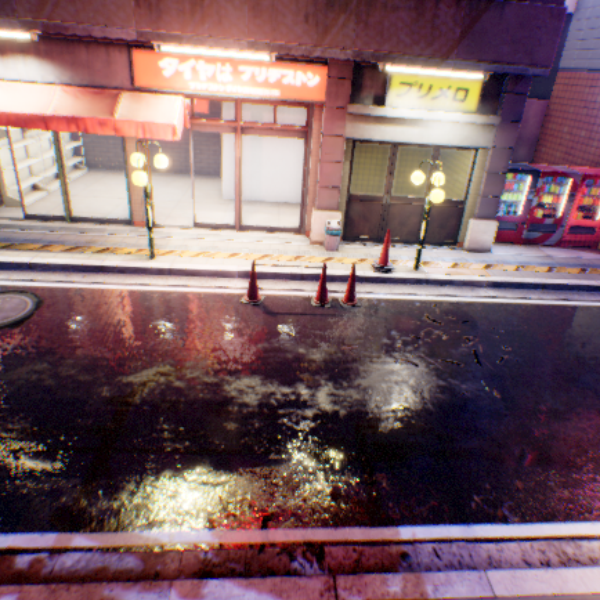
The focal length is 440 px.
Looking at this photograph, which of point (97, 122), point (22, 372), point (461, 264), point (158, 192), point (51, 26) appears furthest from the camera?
point (158, 192)

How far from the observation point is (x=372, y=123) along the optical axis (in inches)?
378

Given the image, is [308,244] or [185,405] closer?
[185,405]

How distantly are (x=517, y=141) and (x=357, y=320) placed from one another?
10.8 metres

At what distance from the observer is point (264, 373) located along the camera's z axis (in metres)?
6.75

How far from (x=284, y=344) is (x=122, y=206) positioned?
7.81m

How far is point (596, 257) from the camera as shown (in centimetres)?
1147

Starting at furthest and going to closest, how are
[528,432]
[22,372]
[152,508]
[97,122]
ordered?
1. [97,122]
2. [22,372]
3. [528,432]
4. [152,508]

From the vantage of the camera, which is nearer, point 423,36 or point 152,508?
point 152,508

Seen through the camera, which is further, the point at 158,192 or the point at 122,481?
the point at 158,192

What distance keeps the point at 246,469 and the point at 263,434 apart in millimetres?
553

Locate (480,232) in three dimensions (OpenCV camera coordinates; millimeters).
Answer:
(4599, -1729, 10962)

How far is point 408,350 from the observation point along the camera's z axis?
7.51 metres

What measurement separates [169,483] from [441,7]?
29.3ft

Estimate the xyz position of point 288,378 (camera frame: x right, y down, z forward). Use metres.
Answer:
(-0.16, 1.14, 6.69)

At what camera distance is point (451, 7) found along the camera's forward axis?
25.7ft

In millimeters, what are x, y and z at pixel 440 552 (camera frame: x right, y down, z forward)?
(1389, 2461, 4451)

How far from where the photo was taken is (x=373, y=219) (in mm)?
10932

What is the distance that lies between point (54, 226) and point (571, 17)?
16.2 meters

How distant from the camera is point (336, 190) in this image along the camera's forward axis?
407 inches

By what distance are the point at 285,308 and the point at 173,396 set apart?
2.93 metres

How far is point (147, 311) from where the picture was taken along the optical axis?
811 centimetres

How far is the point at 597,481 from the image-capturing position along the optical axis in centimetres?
530
